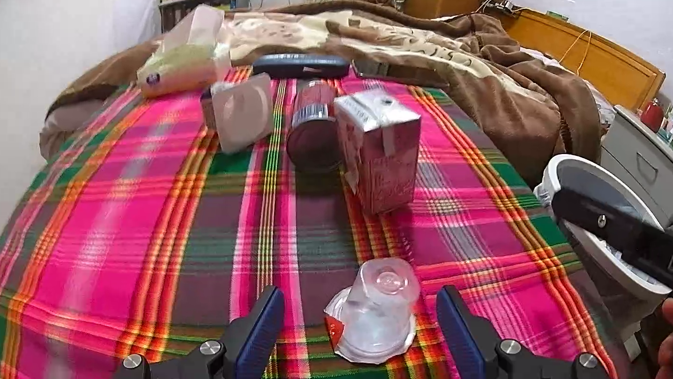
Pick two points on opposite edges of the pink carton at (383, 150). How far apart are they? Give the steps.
Physical size ≈ 8.4 cm
Edges: (372, 89), (394, 210)
Apparent size = √((394 - 372)² + (210 - 89)²) = 123 px
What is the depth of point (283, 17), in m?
1.121
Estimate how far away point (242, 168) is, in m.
0.222
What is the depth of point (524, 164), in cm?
72.9
